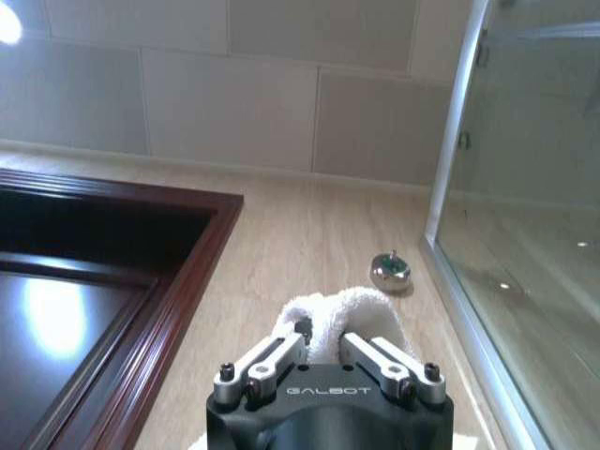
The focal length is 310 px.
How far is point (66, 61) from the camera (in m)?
1.042
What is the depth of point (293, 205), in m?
0.953
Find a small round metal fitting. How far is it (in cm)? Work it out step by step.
Location: (389, 272)
Edges: (370, 271), (411, 271)
Size in pixels = 411 - 370 = 41 px
Actual size ≈ 8.8 cm
Depth = focal length × actual size / size in pixels = 310 × 8.8 / 41 = 66.5 cm
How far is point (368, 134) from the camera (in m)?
1.068
